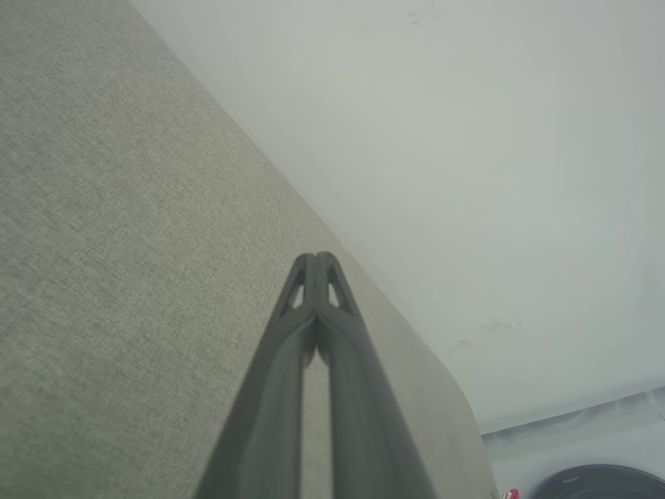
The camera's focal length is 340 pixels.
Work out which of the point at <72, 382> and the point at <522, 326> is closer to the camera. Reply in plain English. I'd say the point at <72, 382>.
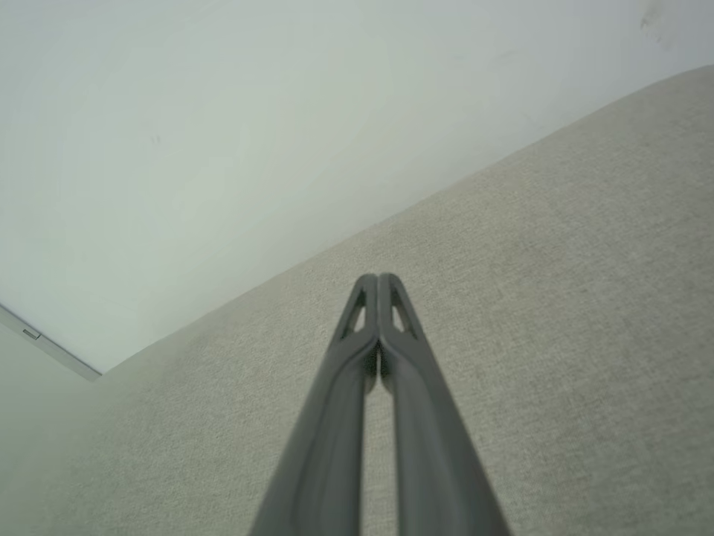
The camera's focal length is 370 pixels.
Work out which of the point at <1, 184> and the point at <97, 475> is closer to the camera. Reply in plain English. I'd say the point at <97, 475>.
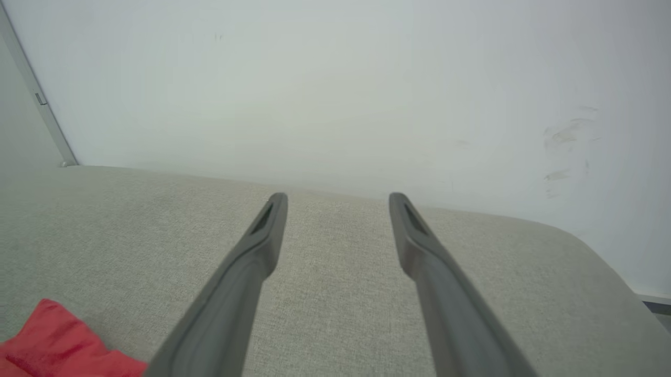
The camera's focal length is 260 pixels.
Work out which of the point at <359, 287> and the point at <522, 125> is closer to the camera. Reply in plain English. I'd say the point at <359, 287>.
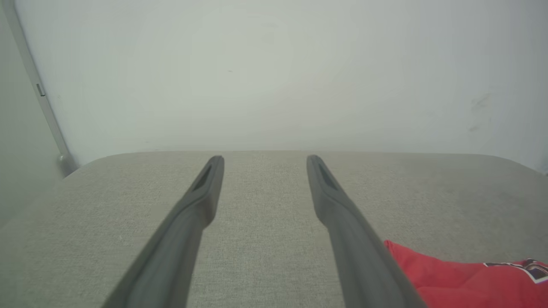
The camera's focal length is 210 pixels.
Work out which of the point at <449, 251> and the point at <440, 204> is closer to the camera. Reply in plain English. I'd say the point at <449, 251>.
